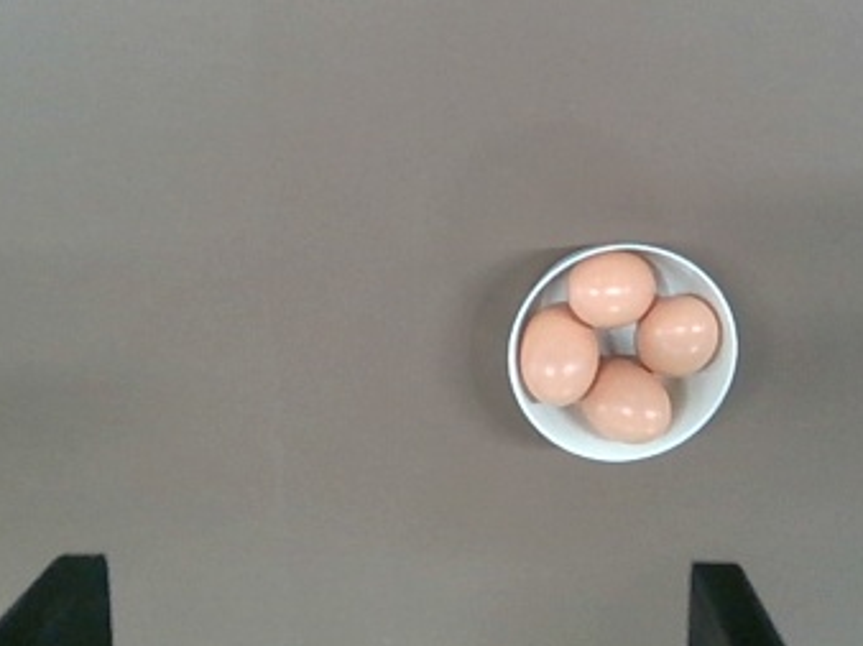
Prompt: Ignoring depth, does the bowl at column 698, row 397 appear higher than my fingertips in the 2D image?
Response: Yes

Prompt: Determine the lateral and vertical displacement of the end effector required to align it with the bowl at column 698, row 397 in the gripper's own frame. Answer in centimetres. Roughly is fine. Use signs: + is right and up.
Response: (+13, -7)

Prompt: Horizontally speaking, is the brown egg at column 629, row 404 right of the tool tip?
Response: Yes

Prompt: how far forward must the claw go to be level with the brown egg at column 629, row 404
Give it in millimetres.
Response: 335

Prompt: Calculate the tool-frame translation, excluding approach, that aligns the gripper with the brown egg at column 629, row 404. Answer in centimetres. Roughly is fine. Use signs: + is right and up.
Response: (+9, -7)

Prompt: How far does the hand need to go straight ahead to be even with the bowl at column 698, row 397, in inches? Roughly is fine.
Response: 14

